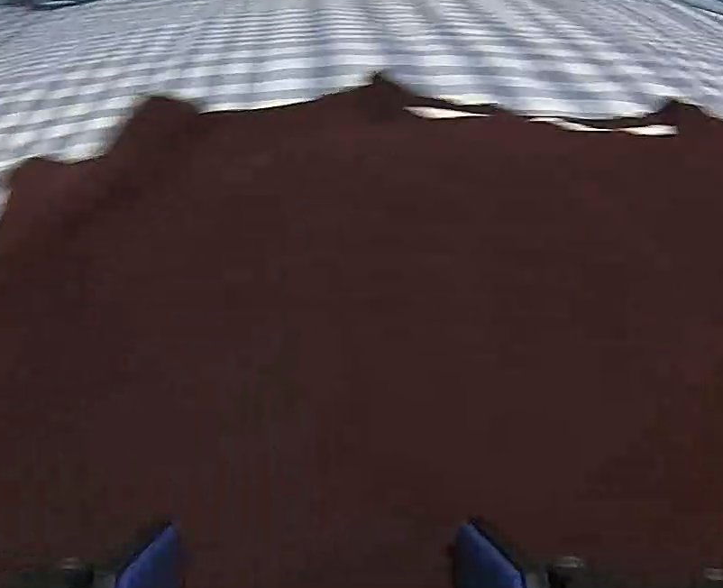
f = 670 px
Distance (the blue-and-white checked bed sheet @ (264, 21), the surface at (62, 261)) = 502 millimetres
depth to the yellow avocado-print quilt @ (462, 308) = not in frame
dark maroon garment pixel = (400, 335)
the surface at (657, 132) range from camera = 389 millimetres
